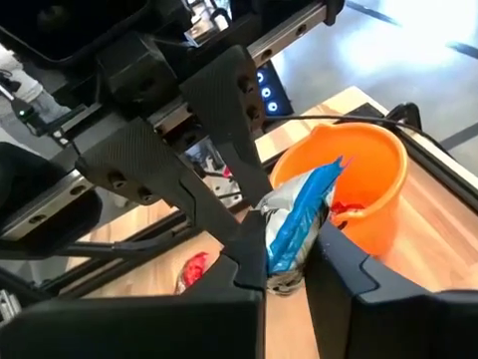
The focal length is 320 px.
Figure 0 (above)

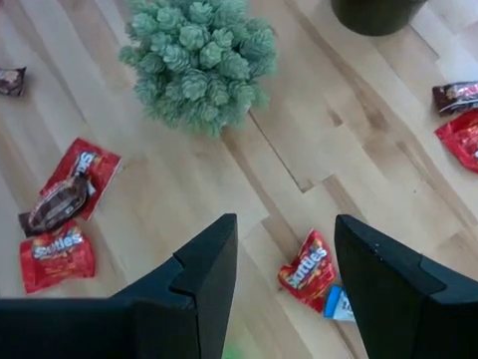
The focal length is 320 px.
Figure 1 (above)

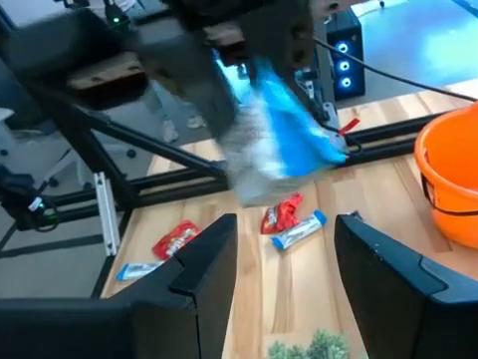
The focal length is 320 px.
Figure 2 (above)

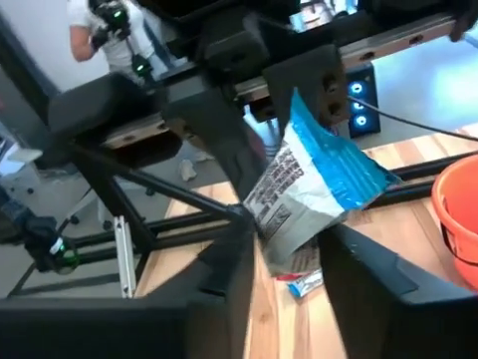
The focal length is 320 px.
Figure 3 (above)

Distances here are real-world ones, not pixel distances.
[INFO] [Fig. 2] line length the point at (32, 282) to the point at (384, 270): 2198 mm
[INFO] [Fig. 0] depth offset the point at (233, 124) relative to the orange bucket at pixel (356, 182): -341 mm
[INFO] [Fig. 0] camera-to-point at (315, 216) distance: 87 mm
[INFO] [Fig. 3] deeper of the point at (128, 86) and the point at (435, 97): The point at (435, 97)
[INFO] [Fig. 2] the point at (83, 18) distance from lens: 143 mm
